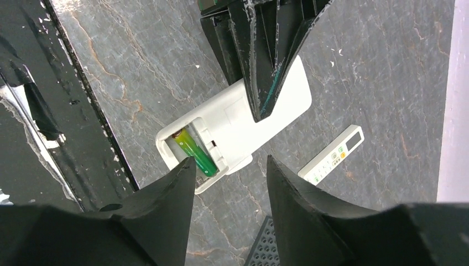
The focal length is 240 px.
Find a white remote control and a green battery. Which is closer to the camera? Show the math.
White remote control: at (326, 160), depth ≈ 42.2 cm
Green battery: at (185, 141), depth ≈ 15.9 cm
Comparison: 15.9 < 42.2
Answer: green battery
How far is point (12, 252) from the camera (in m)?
0.030
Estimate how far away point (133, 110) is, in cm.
28.6
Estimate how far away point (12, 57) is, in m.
0.228
